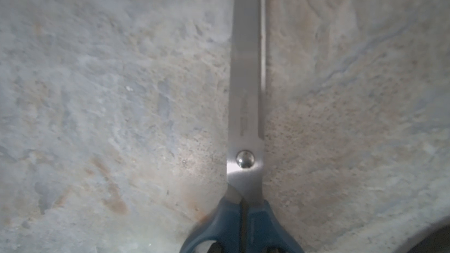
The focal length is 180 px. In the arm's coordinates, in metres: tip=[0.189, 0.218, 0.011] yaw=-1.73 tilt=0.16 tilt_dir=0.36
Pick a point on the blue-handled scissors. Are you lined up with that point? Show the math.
Blue-handled scissors: at (246, 229)
Going straight down, the gripper lands at: (248, 246)
Error right in the picture: about -0.001 m
Error up in the picture: about 0.018 m
Picture right, in the arm's axes = (cos(yaw), sin(yaw)) = (cos(-1.73), sin(-1.73)) = (-0.159, -0.987)
Picture up, in the arm's axes = (-sin(yaw), cos(yaw)) = (0.987, -0.159)
Move = error right * picture right + error up * picture up = -0.001 * (-0.159, -0.987) + 0.018 * (0.987, -0.159) = (0.018, -0.002) m
New position = tip + move = (0.189, 0.218) + (0.018, -0.002) = (0.207, 0.216) m
Distance to move = sqrt(0.018^2 + (-0.002)^2) = 0.018 m
Lined up (within 0.02 m)? 0.018 < 0.02, so yes
